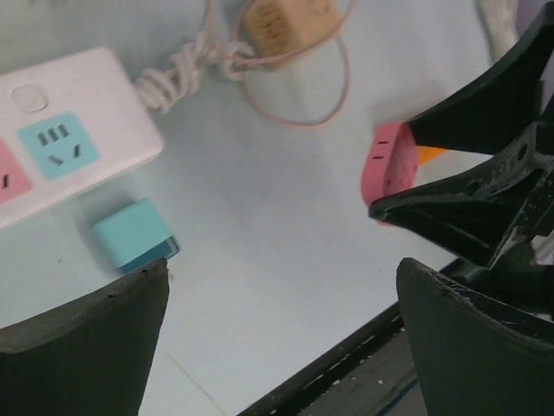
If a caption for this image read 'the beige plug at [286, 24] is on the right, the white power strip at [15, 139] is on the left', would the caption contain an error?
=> no
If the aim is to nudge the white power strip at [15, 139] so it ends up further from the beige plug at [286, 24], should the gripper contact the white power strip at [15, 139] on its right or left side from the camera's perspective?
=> right
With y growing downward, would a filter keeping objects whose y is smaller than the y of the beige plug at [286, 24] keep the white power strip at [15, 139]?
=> no
